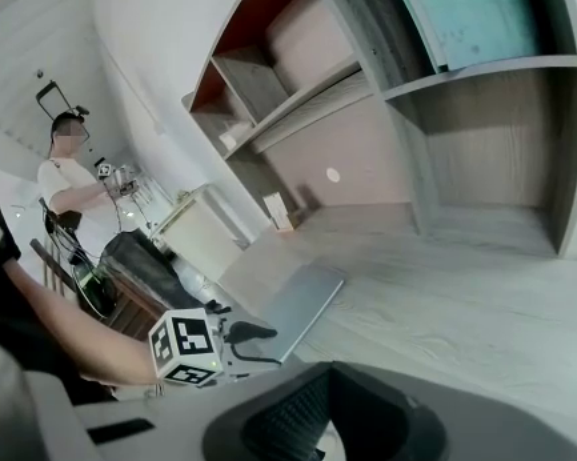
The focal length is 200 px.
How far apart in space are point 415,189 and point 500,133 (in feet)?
0.63

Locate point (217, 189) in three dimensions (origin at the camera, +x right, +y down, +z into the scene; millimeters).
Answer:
(-528, -306, 1524)

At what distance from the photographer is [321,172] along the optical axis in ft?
2.11

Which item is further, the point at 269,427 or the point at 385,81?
the point at 385,81

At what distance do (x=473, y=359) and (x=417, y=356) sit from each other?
75 mm

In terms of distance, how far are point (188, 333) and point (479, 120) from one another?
0.55 metres

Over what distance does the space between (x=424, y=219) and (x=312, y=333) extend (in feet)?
1.02

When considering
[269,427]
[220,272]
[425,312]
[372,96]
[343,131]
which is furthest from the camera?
[220,272]

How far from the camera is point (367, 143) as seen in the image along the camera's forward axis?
0.45 m

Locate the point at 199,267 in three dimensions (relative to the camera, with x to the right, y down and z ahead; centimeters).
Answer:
(-57.8, 22.1, 126.8)

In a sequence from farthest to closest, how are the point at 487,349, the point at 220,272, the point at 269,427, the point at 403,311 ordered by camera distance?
the point at 220,272
the point at 403,311
the point at 487,349
the point at 269,427

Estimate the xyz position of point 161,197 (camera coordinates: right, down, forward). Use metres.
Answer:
(-2.787, -0.765, 4.283)

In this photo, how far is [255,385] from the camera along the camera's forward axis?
2.70 inches

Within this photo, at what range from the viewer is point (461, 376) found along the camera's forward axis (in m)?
0.14

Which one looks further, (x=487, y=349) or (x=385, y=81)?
(x=385, y=81)

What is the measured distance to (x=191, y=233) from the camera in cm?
116.6

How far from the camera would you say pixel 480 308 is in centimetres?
18.3

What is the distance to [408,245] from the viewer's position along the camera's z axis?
1.178 feet

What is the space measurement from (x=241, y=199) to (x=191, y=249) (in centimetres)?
43.8

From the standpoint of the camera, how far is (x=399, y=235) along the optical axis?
39.9cm

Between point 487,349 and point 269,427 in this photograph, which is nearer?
point 269,427

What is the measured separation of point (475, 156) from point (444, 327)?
325mm

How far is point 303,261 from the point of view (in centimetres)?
54.7
